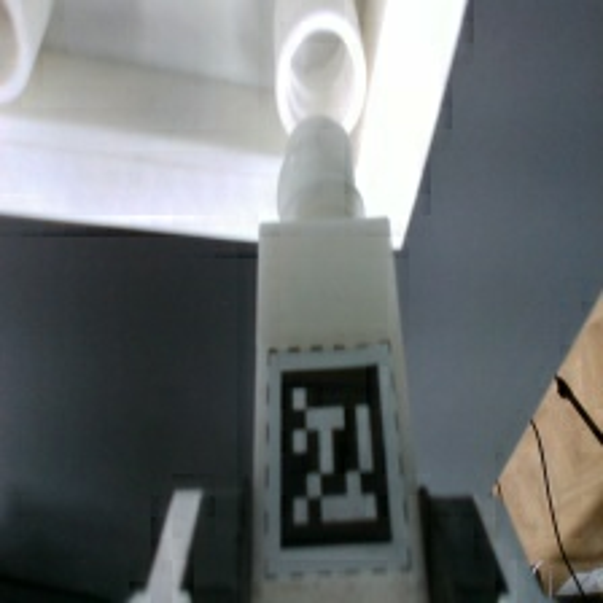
Can you measure pixel (152, 157) to pixel (461, 192)? [centimetres]
I get 15.2 centimeters.
Pixel (141, 547): less than 18 centimeters from camera?
No.
Estimate, in the real 3D scene, the distance from pixel (28, 380) to pixel (488, 254). [centimetres]
Around 27.6 centimeters.
Can you tell me whether pixel (461, 192) or pixel (152, 157) is closer to the camera?
The nearer one is pixel (152, 157).
Give me the depth of pixel (36, 321). [centimetres]
About 23.7 centimeters from the camera.
Need to know the nearer one: pixel (488, 254) or pixel (222, 434).
Pixel (488, 254), it seems.
